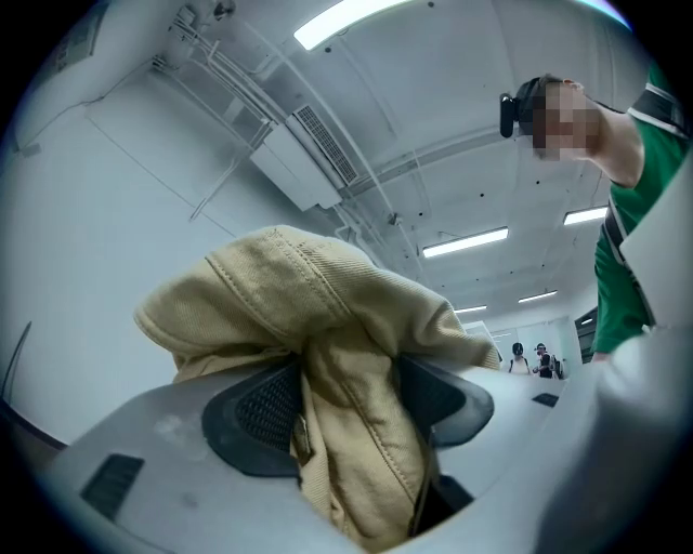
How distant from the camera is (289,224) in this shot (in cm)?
192.9

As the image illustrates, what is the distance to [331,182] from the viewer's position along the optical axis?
62.34 inches

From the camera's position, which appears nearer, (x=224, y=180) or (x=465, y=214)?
(x=224, y=180)

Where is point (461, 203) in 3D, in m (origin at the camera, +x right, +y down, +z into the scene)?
(1.830, -1.187, 2.237)

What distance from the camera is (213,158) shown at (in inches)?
44.09

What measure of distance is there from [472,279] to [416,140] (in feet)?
13.88

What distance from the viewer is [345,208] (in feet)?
6.38

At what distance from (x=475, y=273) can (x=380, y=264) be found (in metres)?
3.23

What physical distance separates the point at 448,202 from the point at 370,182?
1357 millimetres

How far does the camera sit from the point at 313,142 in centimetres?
121.8

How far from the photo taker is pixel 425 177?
1.99m

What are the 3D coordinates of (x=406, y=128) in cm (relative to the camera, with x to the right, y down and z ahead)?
(61.6, -160.4, 135.2)

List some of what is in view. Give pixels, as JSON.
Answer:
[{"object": "tan garment", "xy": [347, 434]}]

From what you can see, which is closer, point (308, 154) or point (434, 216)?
point (308, 154)

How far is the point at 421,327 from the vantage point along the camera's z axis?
0.260ft

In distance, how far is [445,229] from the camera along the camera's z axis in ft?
9.15

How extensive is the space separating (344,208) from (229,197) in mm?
1287
